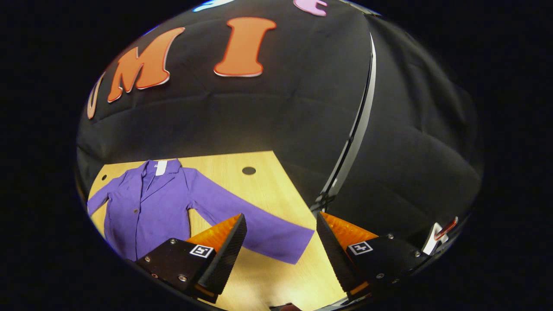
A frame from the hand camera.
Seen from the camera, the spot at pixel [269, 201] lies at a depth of 41 centimeters.
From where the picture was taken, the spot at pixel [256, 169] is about 56 centimeters away.
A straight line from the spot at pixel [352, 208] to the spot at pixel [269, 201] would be 57 centimeters long.
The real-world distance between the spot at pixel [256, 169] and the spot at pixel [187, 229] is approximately 37 centimeters.
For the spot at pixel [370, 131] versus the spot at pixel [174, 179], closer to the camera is the spot at pixel [174, 179].
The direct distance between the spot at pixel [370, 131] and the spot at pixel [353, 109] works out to 15 centimeters.
